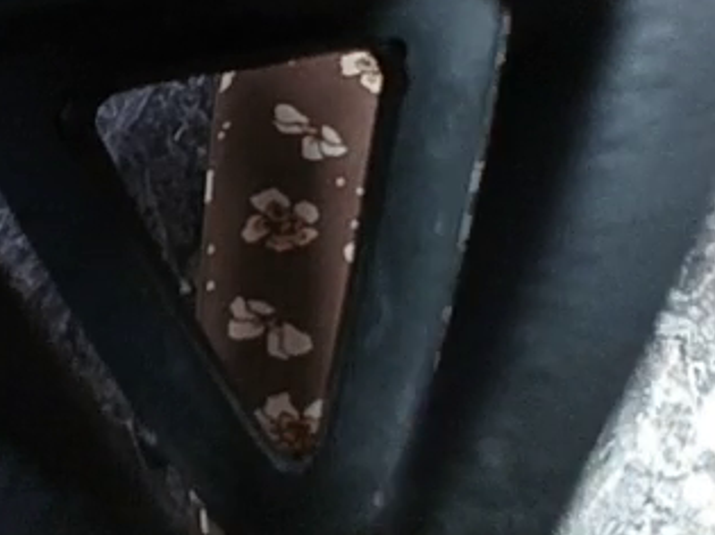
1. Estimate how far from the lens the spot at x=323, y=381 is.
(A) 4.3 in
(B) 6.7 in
(A)
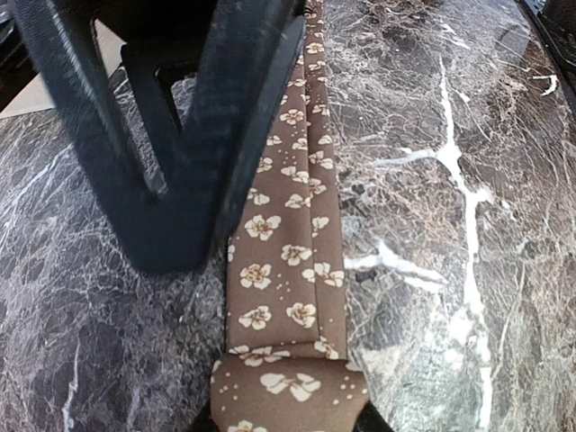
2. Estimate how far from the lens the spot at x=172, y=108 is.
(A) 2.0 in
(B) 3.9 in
(B)
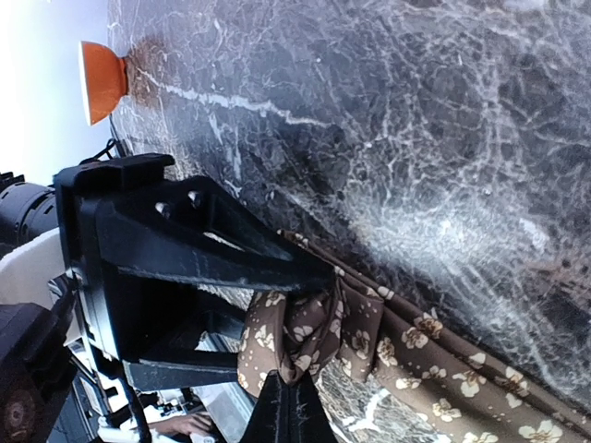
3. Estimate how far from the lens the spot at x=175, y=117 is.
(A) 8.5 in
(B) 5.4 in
(A)
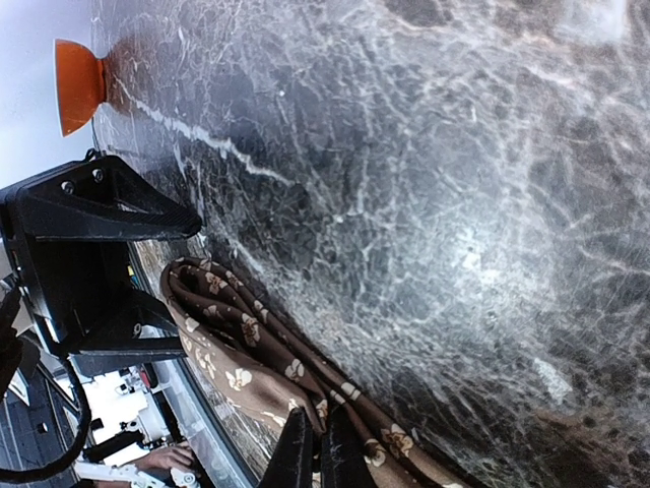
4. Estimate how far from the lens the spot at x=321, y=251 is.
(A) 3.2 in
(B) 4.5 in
(A)
